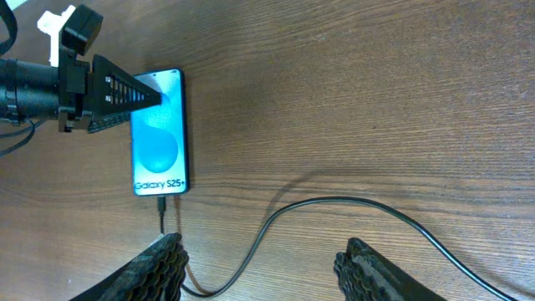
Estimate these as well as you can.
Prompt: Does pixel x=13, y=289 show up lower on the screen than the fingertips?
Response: yes

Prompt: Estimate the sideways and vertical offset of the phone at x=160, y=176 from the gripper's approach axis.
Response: left: 13.4 cm; down: 10.4 cm

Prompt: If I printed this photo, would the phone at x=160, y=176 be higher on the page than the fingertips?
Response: yes

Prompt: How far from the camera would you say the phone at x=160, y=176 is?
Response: 34.5 cm

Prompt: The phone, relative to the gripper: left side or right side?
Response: left

